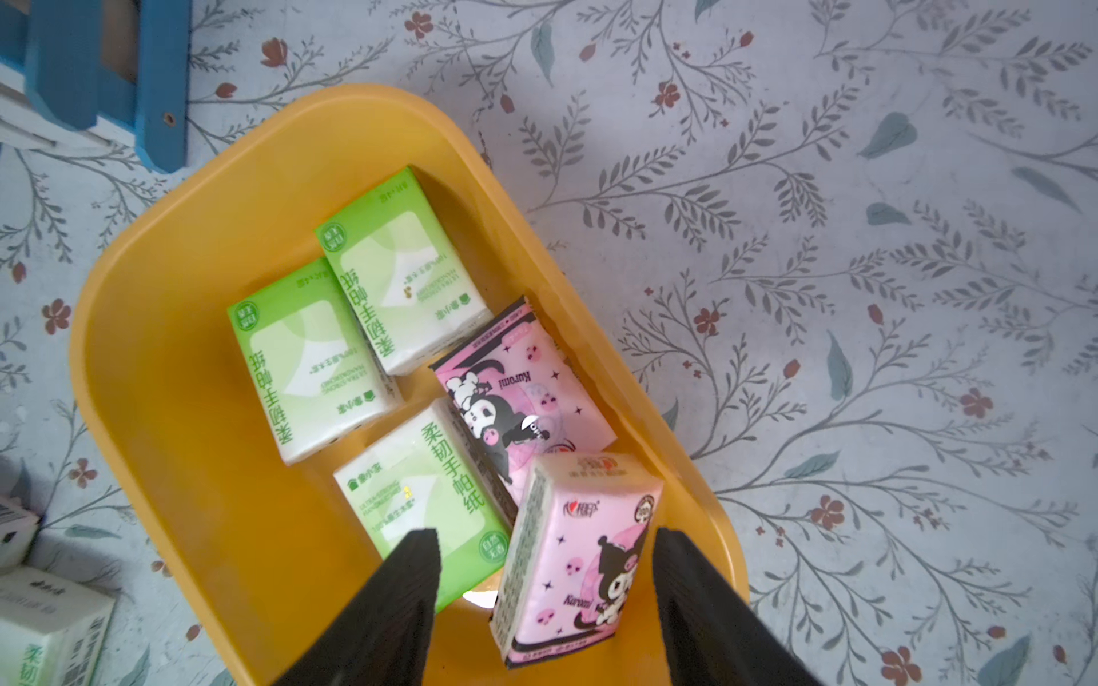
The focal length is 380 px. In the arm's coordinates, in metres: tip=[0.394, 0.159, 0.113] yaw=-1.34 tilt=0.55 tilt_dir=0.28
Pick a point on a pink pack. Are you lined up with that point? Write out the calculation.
Pink pack: at (570, 559)
Where the gripper would land: (549, 508)
Gap right in the image ~ 0.008 m
Gap up in the image ~ -0.019 m
Image right, in the arm's axes = (cos(yaw), sin(yaw)) = (cos(-1.34), sin(-1.34)) = (0.229, -0.973)
Image up, in the arm's axes = (-sin(yaw), cos(yaw)) = (0.973, 0.229)
Move = gap right * image right + gap up * image up = 0.008 * (0.229, -0.973) + (-0.019) * (0.973, 0.229) = (-0.017, -0.012) m
Goal = tip + move = (0.394, 0.159) + (-0.017, -0.012) = (0.377, 0.147) m
Length of the move = sqrt((-0.017)**2 + (-0.012)**2) = 0.021 m
Lined up (within 0.02 m)? 0.021 >= 0.02, so no
